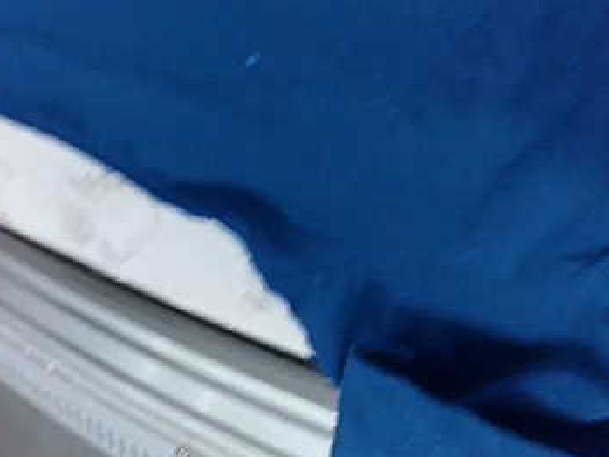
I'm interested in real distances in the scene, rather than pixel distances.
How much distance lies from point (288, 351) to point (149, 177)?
3.86 inches

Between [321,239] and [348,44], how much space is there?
0.068 meters

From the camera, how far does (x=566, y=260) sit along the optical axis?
16.6cm

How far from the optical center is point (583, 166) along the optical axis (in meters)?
0.155

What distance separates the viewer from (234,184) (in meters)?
0.224

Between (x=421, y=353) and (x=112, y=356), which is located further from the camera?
(x=112, y=356)

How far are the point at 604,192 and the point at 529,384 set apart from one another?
69mm

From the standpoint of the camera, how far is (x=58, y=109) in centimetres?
26.3

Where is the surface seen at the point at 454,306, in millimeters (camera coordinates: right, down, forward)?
(49, 26, 190)

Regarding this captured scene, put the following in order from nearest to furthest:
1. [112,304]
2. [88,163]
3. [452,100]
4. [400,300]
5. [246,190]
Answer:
[452,100]
[400,300]
[246,190]
[88,163]
[112,304]

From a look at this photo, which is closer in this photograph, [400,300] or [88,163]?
[400,300]

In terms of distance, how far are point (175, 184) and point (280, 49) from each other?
0.075 metres

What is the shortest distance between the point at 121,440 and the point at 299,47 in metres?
0.294

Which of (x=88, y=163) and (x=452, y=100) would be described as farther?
(x=88, y=163)

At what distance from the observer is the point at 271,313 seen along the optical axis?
239 mm

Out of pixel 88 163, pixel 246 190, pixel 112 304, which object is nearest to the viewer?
pixel 246 190

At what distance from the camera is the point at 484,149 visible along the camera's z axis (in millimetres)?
169

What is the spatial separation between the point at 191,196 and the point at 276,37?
74 mm

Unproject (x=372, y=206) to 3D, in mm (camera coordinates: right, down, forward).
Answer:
(22, -7, 196)

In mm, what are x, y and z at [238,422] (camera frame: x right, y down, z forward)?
(-35, 102, 300)

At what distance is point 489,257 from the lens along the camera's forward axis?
17.9cm

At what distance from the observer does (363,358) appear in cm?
19.9

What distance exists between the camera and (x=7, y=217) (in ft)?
1.050
